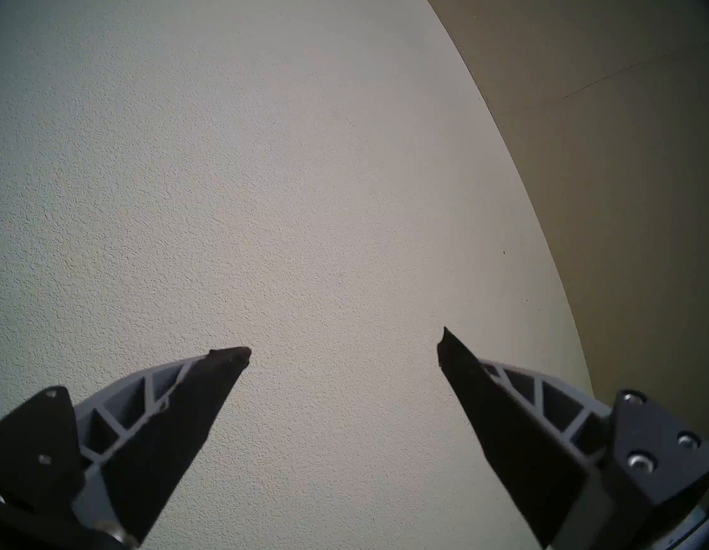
Could you estimate how far point column 350, row 341 is from the camera?
A: 18 cm B: 45 cm C: 72 cm D: 29 cm
Answer:
B
Can you tell if point column 350, row 535 is closer to the camera than point column 458, row 439?
A: Yes B: No
Answer:
A
Does point column 145, row 429 appear deeper in the image than point column 597, row 40?
A: No B: Yes
Answer:
A
